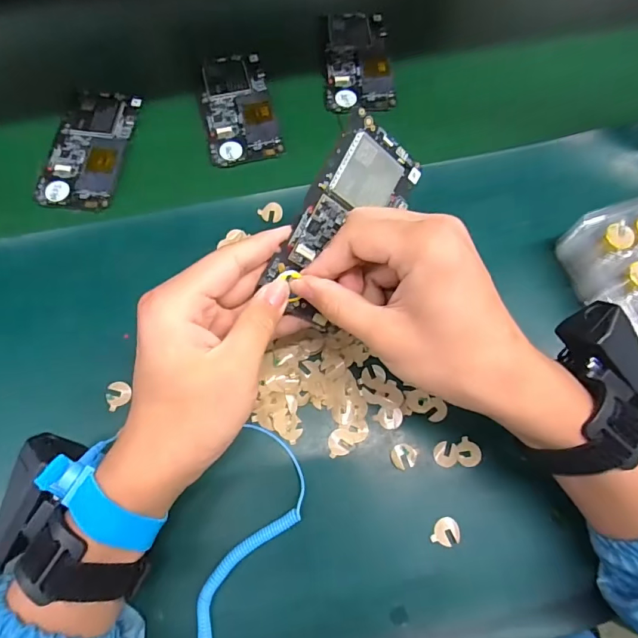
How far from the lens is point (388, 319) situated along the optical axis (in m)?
0.234

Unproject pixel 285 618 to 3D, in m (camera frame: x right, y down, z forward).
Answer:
(-0.021, 0.189, 0.273)

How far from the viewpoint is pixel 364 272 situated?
27.2 cm

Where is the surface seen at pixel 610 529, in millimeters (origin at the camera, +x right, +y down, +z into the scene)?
(167, 121, 250)

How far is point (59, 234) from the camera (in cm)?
35.8

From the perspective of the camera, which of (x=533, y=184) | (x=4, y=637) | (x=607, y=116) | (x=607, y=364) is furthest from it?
(x=607, y=116)

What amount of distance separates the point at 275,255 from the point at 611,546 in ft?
0.851

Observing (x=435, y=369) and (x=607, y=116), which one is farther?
(x=607, y=116)

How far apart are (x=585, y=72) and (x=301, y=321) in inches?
18.33

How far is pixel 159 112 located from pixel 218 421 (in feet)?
1.064

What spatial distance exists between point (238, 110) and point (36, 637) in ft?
1.346

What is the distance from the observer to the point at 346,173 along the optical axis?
0.880 ft

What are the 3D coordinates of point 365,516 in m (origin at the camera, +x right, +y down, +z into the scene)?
(0.031, 0.134, 0.295)

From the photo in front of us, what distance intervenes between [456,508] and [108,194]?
374 mm

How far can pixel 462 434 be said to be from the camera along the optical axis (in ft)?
1.030

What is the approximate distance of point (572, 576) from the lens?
11.21 inches

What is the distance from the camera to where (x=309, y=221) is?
0.876 ft

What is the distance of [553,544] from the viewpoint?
292mm

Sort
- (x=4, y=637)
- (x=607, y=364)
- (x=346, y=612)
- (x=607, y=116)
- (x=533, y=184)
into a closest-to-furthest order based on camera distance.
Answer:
(x=4, y=637)
(x=607, y=364)
(x=346, y=612)
(x=533, y=184)
(x=607, y=116)

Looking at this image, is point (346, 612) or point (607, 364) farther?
point (346, 612)

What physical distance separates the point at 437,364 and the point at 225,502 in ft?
0.581

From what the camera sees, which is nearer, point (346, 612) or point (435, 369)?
point (435, 369)

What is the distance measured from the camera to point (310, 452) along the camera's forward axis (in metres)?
0.307
